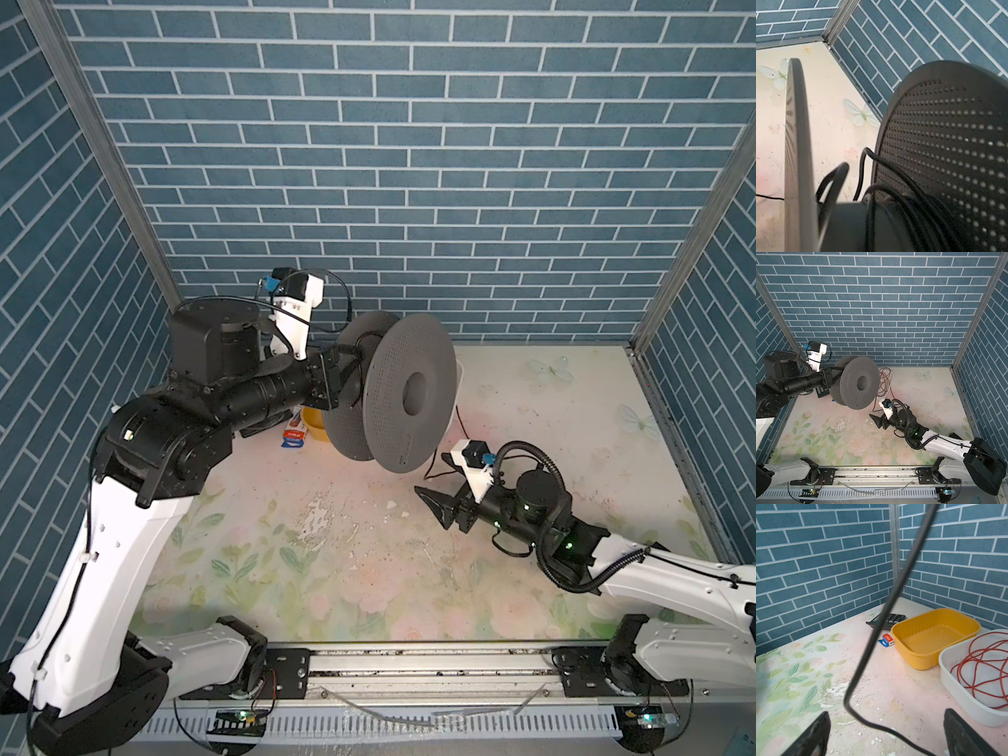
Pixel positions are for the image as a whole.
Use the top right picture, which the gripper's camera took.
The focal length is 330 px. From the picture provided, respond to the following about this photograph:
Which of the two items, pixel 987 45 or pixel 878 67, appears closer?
pixel 987 45

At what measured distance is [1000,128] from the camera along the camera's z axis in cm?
11.3

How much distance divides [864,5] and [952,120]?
0.87 m

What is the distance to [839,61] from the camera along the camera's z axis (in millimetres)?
1041

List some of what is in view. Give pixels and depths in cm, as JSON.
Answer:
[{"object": "grey spool", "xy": [1005, 197], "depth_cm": 11.2}]

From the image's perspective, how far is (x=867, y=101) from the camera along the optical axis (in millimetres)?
1020

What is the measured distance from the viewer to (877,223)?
13.8 cm

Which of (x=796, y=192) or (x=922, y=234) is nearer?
(x=796, y=192)

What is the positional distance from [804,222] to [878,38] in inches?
35.44

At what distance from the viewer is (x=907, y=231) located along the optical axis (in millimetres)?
138

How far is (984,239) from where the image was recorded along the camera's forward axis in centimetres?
12.2

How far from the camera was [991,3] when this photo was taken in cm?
75.4

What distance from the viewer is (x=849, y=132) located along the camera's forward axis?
0.83 m

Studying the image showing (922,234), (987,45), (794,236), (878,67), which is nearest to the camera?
(794,236)

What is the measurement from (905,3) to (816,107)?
0.34 metres

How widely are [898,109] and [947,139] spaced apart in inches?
1.96

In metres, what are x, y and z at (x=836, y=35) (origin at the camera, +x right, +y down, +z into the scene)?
(-0.152, -0.265, 1.017)

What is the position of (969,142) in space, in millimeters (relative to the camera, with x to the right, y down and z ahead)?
(28, 5, 127)
